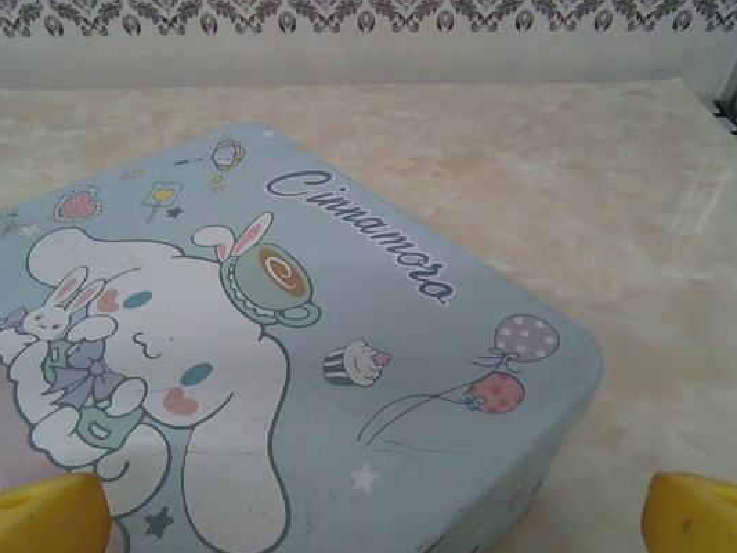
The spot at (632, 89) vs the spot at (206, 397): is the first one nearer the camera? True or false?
false

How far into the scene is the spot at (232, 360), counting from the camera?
From where the picture was taken, the spot at (232, 360) is about 136 millimetres away.

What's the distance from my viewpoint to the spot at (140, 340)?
The spot at (140, 340) is at a depth of 141 millimetres.

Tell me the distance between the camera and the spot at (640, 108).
In camera coordinates, the spot at (640, 108) has a depth of 397 millimetres.

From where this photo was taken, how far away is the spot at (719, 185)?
The z-distance from the camera to the spot at (719, 185) is 322 millimetres.

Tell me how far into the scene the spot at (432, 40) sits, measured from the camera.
The image puts the spot at (432, 40) at a depth of 425 millimetres.

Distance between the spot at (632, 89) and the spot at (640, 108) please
distance from the spot at (632, 89) to the spot at (640, 108) is roughly 32 millimetres

